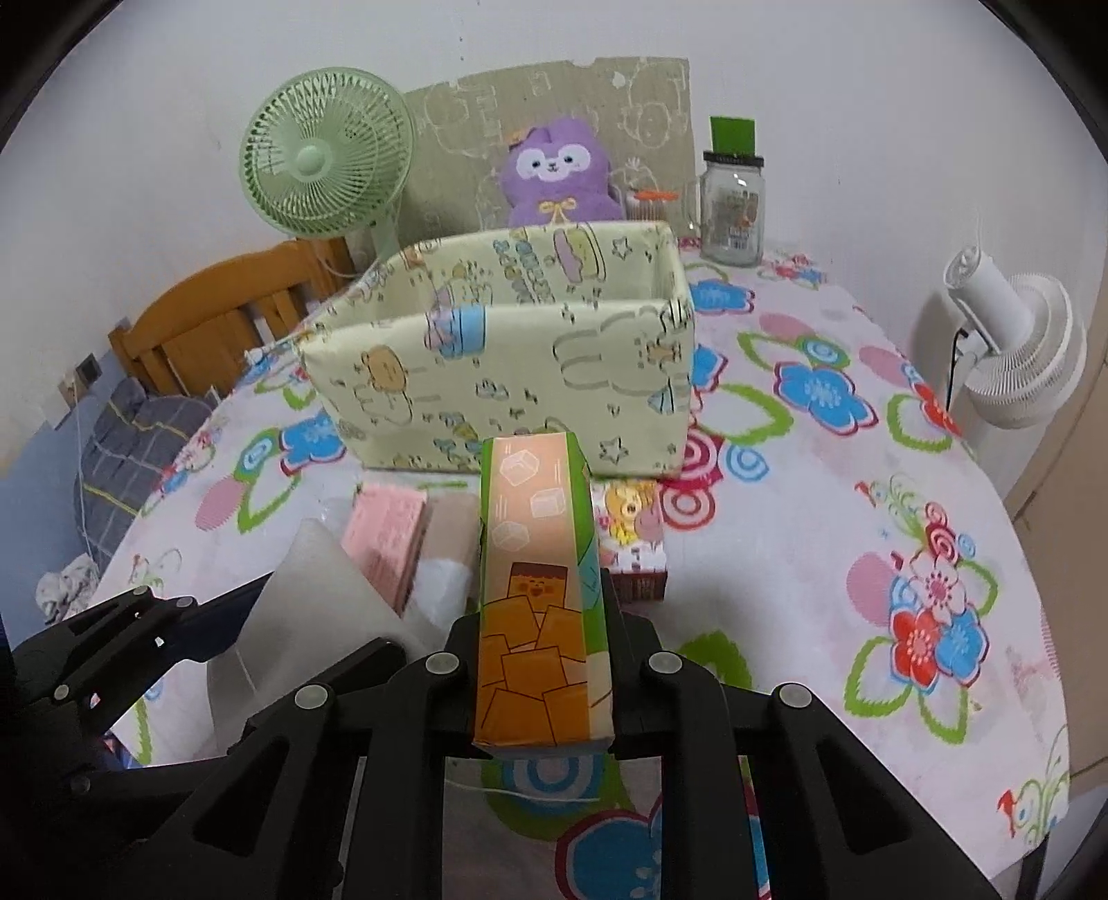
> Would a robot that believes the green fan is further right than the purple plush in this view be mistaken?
Yes
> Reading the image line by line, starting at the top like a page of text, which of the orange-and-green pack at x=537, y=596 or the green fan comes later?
The orange-and-green pack
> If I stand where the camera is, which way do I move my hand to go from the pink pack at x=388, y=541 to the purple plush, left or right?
Right
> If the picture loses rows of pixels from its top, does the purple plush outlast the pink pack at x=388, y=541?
No
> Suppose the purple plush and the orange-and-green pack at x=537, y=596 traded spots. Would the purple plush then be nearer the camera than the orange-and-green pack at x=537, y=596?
Yes
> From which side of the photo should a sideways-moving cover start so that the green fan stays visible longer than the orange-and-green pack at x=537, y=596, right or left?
Right
